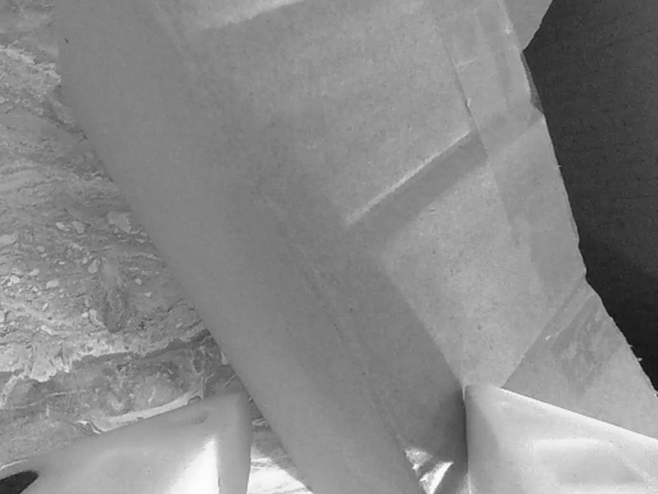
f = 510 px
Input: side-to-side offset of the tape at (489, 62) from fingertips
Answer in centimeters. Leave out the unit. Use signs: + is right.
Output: 3
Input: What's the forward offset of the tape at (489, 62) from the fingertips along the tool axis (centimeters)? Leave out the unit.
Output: 3
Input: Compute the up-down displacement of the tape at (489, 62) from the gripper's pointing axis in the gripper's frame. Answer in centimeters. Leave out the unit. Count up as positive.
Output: 6
